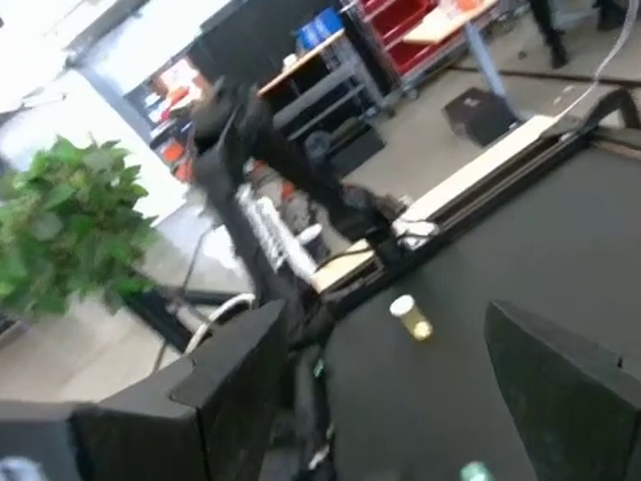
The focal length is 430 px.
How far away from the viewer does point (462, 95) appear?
299.1 centimetres

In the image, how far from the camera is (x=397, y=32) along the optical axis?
408.6 cm

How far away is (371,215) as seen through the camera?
26.24 inches

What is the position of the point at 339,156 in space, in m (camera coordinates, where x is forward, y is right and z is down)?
(3.789, 0.176, -0.733)

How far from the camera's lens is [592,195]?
22.26 inches

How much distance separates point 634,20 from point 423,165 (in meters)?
1.639

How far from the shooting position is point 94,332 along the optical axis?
14.804 feet

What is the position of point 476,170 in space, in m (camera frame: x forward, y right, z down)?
(0.785, 0.290, -0.130)

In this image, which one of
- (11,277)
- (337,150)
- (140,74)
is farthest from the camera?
(140,74)

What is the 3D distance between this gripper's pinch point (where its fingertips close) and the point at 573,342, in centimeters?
4.4

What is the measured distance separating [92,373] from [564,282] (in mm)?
4102

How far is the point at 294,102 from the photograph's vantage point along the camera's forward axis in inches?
165.82

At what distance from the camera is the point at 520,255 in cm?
56.8

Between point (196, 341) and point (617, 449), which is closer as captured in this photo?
point (617, 449)

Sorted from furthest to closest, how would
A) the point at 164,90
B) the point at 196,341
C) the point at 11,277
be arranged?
the point at 164,90 → the point at 196,341 → the point at 11,277

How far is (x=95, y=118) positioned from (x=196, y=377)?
509.4 cm

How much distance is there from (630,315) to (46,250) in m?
0.595

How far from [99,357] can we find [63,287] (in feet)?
13.100

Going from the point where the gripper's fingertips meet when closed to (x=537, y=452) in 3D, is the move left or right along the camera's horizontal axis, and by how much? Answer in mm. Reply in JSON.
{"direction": "right", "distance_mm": 25}

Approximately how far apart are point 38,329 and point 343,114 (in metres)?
4.012

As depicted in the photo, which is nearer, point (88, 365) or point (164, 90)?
point (164, 90)

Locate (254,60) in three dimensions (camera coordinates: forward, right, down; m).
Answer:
(4.175, -0.628, -1.727)

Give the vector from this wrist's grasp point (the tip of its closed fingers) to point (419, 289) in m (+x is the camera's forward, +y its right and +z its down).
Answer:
(0.540, 0.136, 0.055)

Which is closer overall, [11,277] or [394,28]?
[11,277]

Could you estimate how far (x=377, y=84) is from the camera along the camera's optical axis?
4.308m

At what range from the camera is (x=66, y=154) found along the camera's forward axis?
0.477 m

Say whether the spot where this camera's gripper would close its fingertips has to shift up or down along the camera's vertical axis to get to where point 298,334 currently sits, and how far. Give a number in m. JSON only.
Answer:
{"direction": "down", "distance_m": 0.074}
